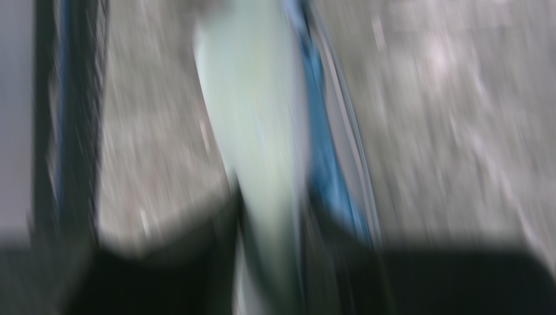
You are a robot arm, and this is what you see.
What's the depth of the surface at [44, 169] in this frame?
It's roughly 0.324 meters from the lens.
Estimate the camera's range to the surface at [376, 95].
Approximately 0.167 meters.
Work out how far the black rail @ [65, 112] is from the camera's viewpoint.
0.304 meters.
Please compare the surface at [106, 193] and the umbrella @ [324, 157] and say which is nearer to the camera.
The umbrella @ [324, 157] is closer.
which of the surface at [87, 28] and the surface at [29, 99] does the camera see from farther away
The more distant is the surface at [29, 99].
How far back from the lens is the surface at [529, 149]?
Maybe 0.137 meters.
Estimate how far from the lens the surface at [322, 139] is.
About 0.129 meters.
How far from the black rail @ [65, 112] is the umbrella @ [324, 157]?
Roughly 0.312 meters in a straight line.
